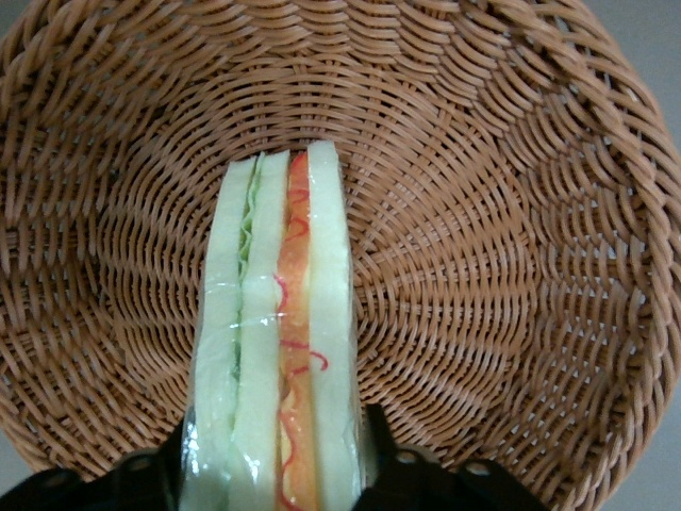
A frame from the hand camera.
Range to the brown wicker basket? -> Roughly 7.2 inches.
